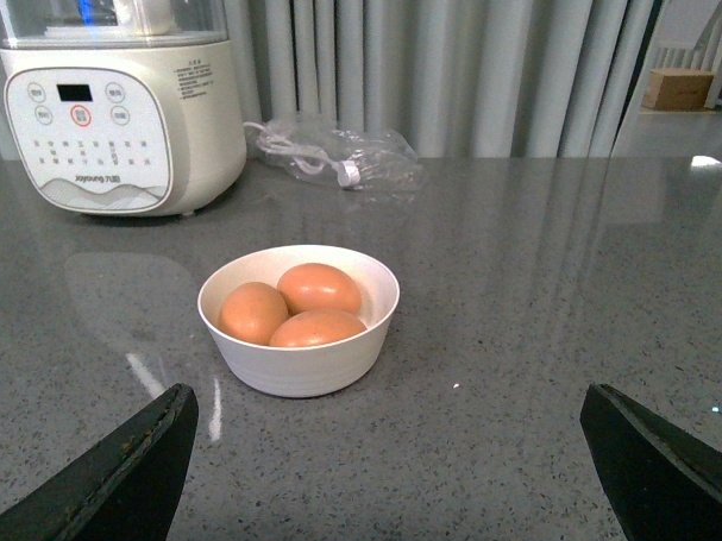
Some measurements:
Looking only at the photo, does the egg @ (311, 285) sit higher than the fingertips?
yes
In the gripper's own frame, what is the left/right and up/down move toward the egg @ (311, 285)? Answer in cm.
left: 2.8, then down: 7.7
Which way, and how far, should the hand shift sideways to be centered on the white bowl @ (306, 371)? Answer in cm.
left: 2.7
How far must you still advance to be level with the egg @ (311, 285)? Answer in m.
0.185
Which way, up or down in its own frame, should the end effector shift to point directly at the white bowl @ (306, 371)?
down
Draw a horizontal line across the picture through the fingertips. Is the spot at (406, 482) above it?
no
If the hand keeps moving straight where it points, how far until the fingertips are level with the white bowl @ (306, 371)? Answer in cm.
11.4
